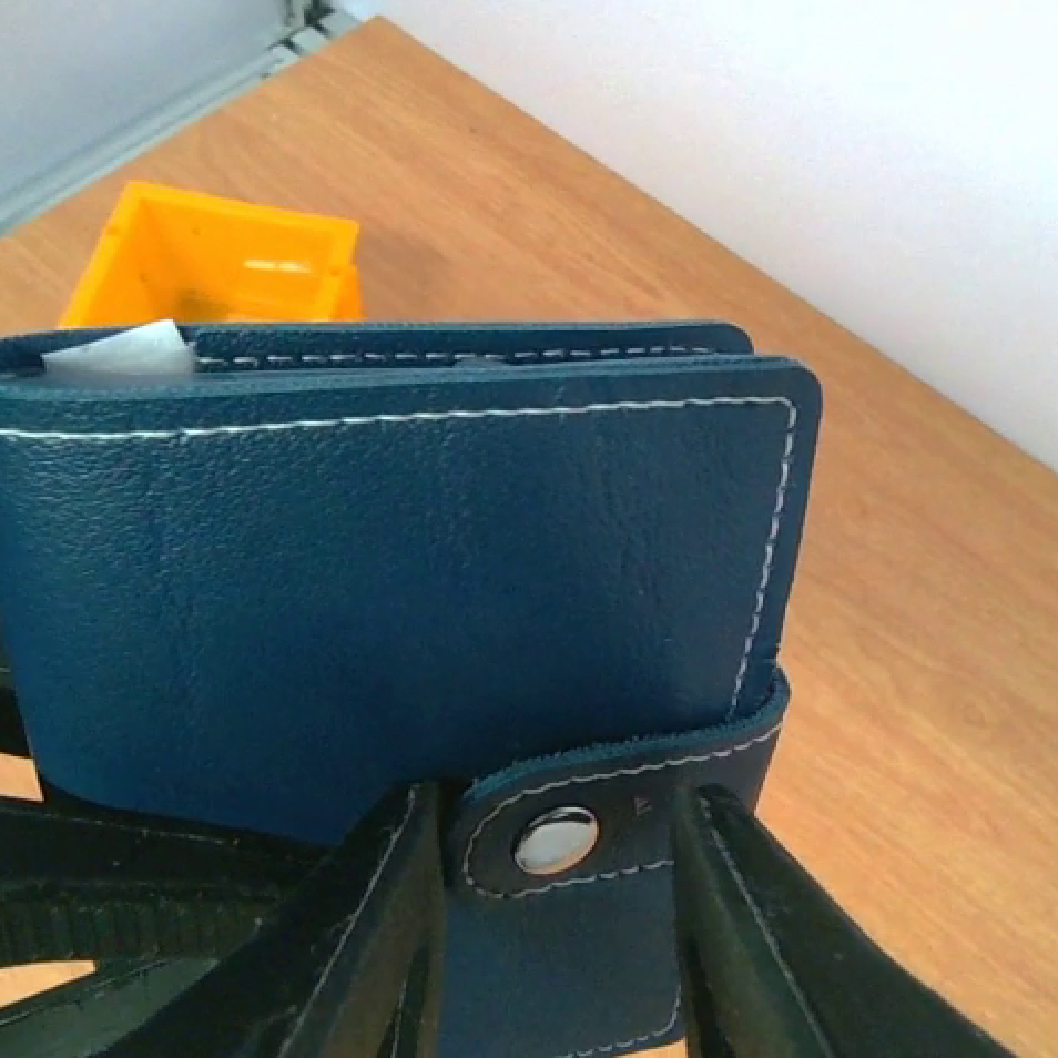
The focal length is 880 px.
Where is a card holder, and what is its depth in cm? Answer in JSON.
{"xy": [329, 568], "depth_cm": 7.6}
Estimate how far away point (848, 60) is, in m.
0.451
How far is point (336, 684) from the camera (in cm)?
8.3
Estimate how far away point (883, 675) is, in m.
0.461
